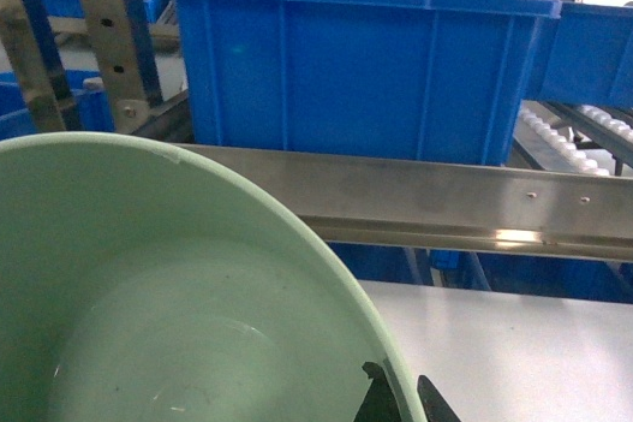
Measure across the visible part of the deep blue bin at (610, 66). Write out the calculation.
Real size ≈ 17.1 cm
Opposite edges: (608, 104), (615, 7)
Size in pixels = sqrt((615 - 608)^2 + (104 - 7)^2) = 97 px
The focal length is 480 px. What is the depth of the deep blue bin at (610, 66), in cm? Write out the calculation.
Depth = focal length * real size / size in pixels = 480 * 17.1 / 97 = 84.6 cm
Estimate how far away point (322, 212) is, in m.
0.505
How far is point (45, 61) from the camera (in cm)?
52.7
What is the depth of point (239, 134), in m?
0.473
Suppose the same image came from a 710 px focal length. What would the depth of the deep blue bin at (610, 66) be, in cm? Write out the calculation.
Depth = focal length * real size / size in pixels = 710 * 17.1 / 97 = 125.2 cm
